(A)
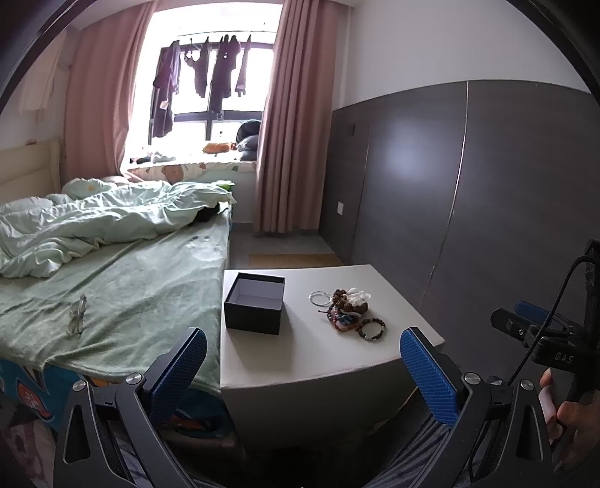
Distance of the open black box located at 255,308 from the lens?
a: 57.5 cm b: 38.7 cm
b

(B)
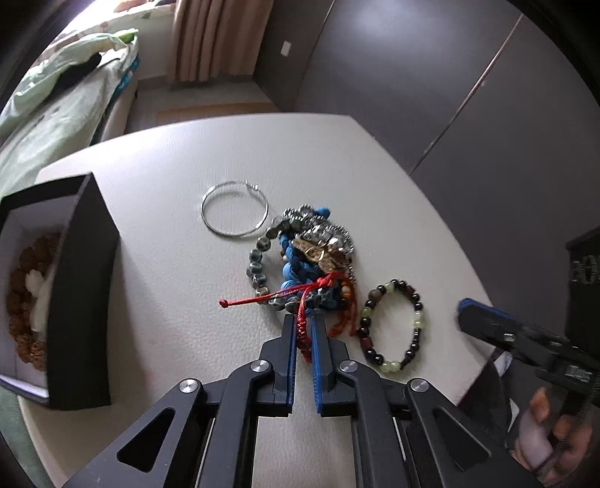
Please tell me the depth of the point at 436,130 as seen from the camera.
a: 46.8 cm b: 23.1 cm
a

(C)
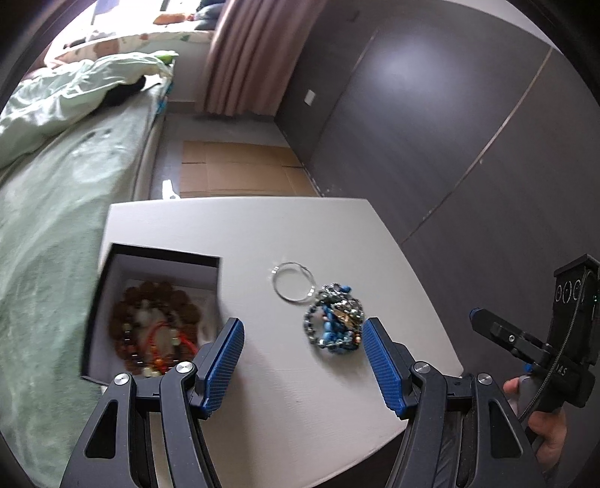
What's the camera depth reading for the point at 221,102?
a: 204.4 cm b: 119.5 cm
b

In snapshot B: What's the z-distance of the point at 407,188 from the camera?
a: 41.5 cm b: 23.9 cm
b

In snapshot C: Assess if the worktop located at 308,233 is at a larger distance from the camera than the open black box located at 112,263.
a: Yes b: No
a

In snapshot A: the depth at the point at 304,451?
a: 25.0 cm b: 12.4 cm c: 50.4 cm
c

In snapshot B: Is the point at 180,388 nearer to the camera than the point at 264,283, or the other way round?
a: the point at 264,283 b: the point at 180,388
b

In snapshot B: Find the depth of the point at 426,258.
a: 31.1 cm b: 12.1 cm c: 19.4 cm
c

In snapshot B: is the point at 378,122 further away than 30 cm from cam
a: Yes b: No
a

